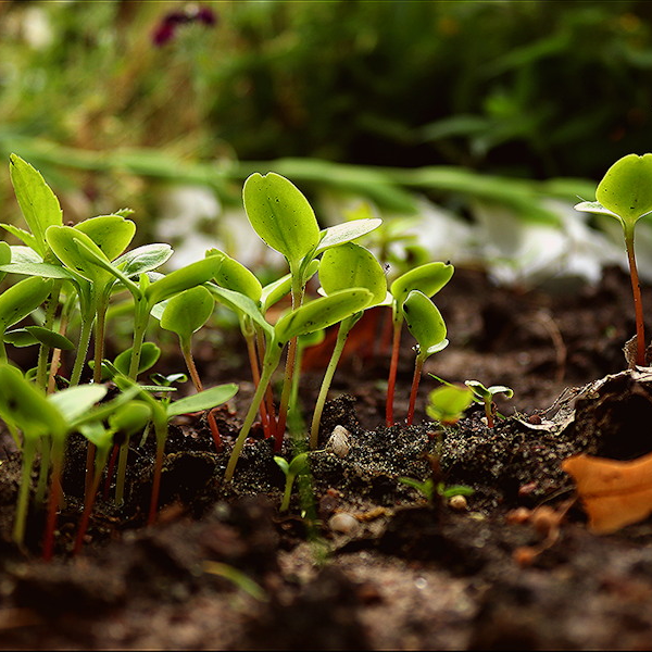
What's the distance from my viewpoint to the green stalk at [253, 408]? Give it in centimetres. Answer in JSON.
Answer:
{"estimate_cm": 24}
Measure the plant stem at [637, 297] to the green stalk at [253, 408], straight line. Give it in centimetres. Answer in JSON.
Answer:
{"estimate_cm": 9}
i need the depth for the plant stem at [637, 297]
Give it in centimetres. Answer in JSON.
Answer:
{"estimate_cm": 27}
